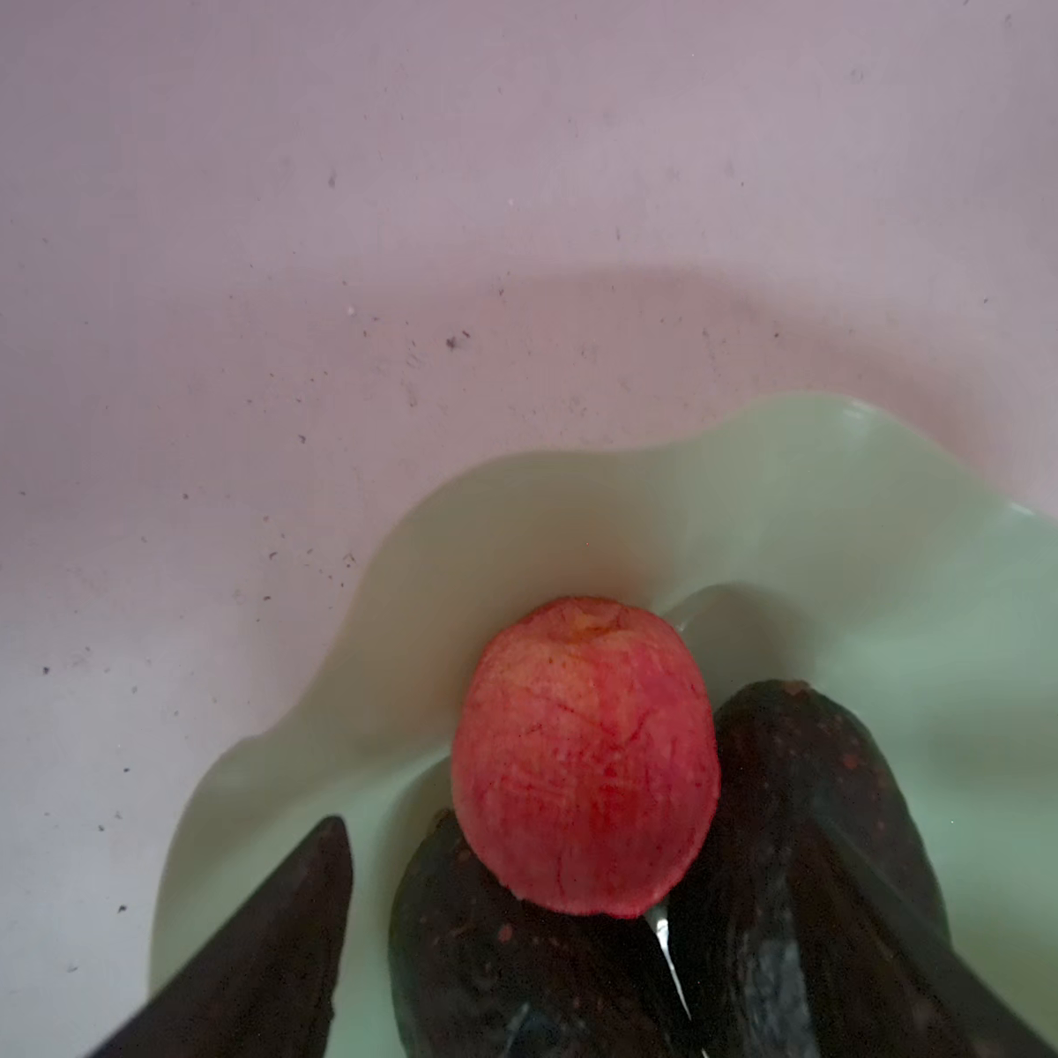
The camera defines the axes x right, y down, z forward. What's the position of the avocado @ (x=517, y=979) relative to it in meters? [-0.010, 0.086, 0.118]
